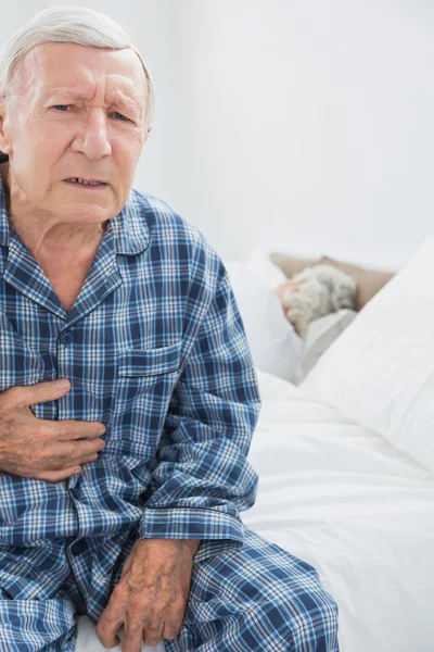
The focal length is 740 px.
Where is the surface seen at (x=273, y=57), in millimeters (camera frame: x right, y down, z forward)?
(208, -978, 2680)

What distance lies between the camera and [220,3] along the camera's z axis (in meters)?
2.96

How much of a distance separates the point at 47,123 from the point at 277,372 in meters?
1.26

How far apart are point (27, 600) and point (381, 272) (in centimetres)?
146

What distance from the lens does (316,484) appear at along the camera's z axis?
57.1 inches

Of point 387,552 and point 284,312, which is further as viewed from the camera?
point 284,312

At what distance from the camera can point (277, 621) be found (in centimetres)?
95

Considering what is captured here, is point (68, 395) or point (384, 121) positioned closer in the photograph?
point (68, 395)

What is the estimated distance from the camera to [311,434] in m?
1.65

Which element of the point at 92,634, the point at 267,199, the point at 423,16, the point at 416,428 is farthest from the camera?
the point at 267,199

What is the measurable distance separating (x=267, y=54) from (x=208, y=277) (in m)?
1.76

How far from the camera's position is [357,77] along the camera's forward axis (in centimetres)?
229

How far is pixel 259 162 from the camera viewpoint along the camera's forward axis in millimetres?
2848

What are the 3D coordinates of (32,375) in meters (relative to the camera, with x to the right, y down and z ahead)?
(-0.28, 0.07, 1.11)

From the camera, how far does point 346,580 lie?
1.18m

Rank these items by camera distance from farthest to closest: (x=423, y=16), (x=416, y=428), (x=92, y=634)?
1. (x=423, y=16)
2. (x=416, y=428)
3. (x=92, y=634)

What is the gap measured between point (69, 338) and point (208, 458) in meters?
0.28

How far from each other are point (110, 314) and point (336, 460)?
645 mm

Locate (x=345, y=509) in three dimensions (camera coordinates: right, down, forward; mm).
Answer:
(234, 333, 1340)

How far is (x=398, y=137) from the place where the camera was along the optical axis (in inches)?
85.7

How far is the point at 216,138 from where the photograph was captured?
10.2ft

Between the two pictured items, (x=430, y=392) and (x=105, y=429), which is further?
(x=430, y=392)

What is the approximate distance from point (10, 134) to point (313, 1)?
1.69m
